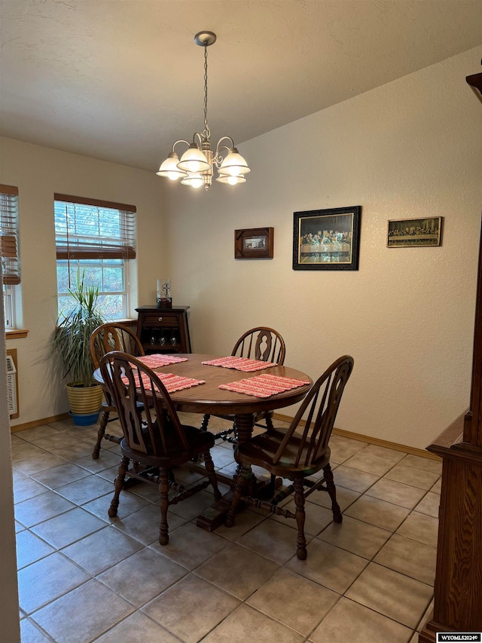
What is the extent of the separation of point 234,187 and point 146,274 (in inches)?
53.2

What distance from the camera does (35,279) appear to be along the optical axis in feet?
12.3

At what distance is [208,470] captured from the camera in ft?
8.20

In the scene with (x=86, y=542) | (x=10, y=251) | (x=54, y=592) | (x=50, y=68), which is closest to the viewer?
(x=54, y=592)

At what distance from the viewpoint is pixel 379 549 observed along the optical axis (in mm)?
2188

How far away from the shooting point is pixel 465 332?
3070 mm

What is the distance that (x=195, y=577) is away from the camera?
1.97 metres

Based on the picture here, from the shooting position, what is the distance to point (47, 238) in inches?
150

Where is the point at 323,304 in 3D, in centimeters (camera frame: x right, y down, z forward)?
(72, -14, 377)

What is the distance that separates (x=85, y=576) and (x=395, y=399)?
8.16ft

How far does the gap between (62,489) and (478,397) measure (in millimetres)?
2458

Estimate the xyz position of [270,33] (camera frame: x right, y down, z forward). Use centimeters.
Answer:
(17, -165, 248)

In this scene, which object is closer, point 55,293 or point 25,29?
point 25,29

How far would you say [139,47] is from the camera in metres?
2.50

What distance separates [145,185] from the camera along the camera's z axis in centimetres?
464

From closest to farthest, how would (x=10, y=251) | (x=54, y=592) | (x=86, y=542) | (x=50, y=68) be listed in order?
(x=54, y=592) → (x=86, y=542) → (x=50, y=68) → (x=10, y=251)

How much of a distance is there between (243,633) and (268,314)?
2785 millimetres

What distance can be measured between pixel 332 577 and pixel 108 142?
145 inches

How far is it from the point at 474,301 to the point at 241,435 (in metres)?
1.91

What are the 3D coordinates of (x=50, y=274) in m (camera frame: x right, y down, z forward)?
(-1.70, -0.42, 3.84)

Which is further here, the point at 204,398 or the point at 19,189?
the point at 19,189

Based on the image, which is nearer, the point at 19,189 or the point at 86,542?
the point at 86,542

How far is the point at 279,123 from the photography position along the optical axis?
3.80 metres
